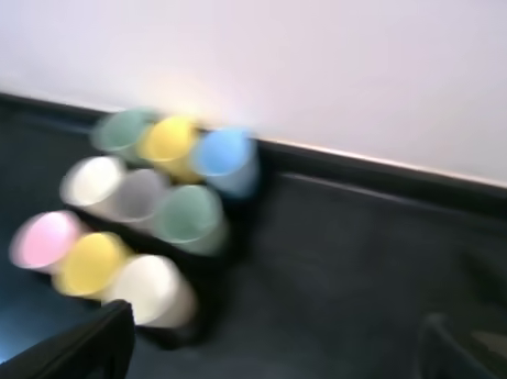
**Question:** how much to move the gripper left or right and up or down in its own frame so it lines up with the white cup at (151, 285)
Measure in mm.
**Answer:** Left by 140 mm / down by 192 mm.

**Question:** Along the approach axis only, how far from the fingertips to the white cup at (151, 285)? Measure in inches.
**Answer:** 8.9 in.

